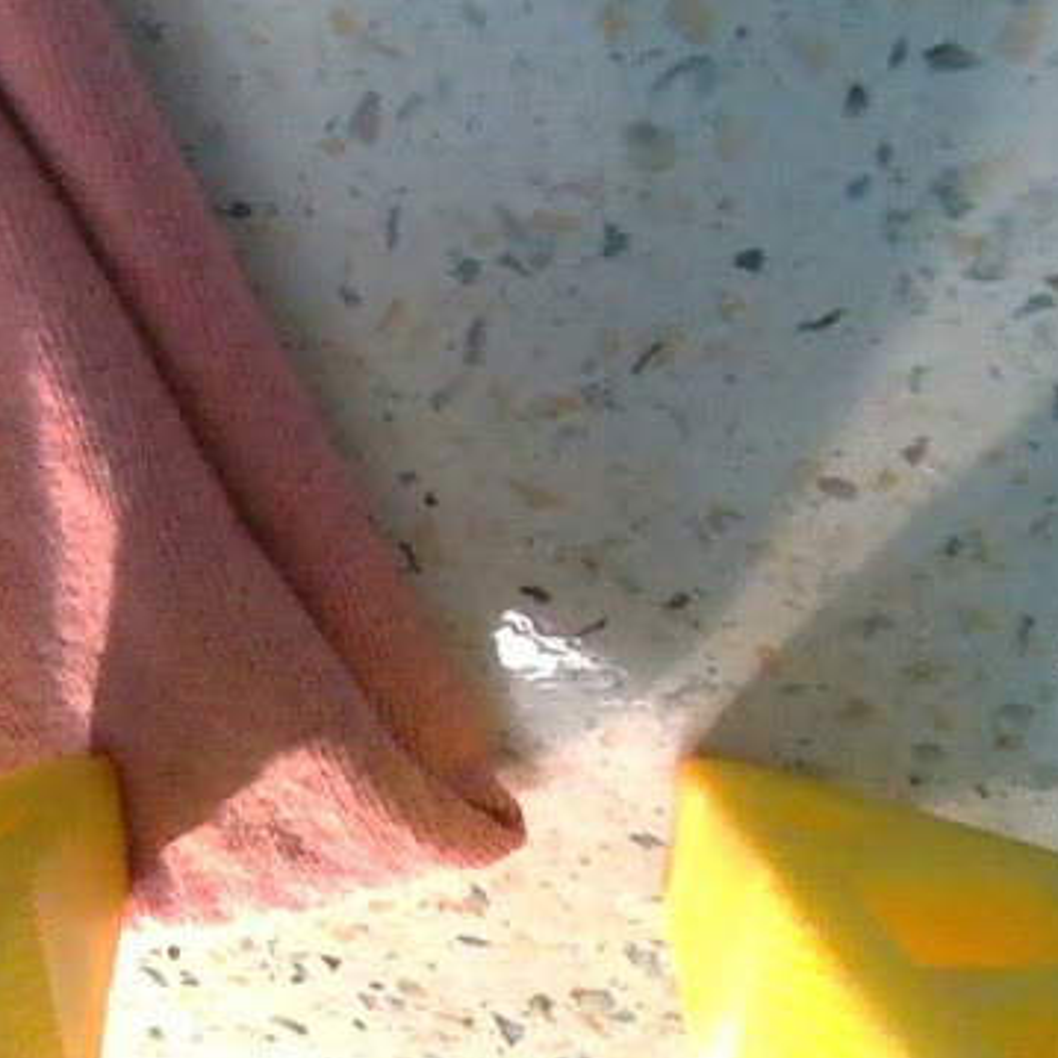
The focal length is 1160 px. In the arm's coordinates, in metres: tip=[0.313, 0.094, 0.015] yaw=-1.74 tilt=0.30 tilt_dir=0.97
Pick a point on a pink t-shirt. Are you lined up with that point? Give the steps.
Pink t-shirt: at (313, 788)
Where the gripper would land: (389, 814)
Error right in the picture ≈ -0.006 m
Error up in the picture ≈ 0.002 m
Picture right, in the arm's axes = (cos(yaw), sin(yaw)) = (cos(-1.74), sin(-1.74)) = (-0.168, -0.986)
Picture up, in the arm's axes = (-sin(yaw), cos(yaw)) = (0.986, -0.168)
Move = error right × picture right + error up × picture up = -0.006 × (-0.168, -0.986) + 0.002 × (0.986, -0.168) = (0.003, 0.006) m
Goal = tip + move = (0.313, 0.094) + (0.003, 0.006) = (0.316, 0.100) m
Length of the move = √(0.003² + 0.006²) = 0.007 m
Lined up (within 0.02 m)? 0.007 < 0.02, so yes
